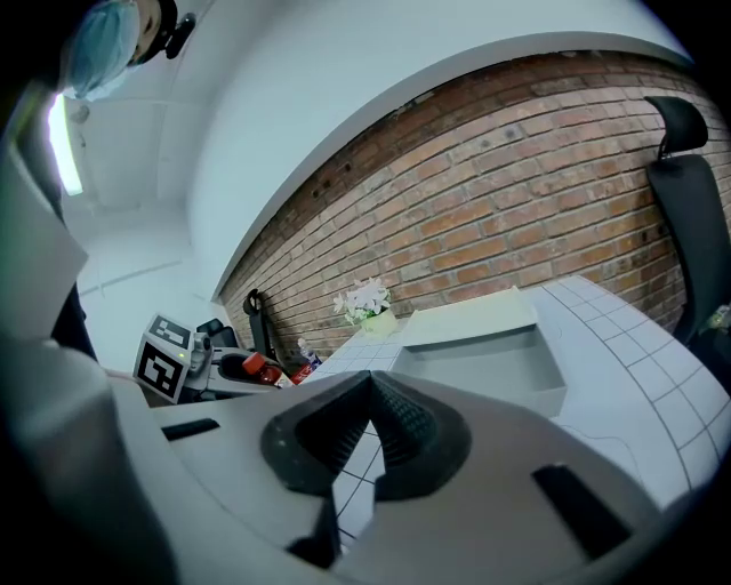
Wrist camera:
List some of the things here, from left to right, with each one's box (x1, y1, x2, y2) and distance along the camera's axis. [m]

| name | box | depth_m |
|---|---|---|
| black office chair | [196, 319, 239, 347] | 1.685 |
| small plastic bottle | [242, 353, 294, 388] | 0.210 |
| small plastic bottle | [298, 338, 322, 371] | 0.892 |
| white flower pot | [361, 310, 397, 339] | 0.555 |
| gray open box | [392, 324, 567, 417] | 0.211 |

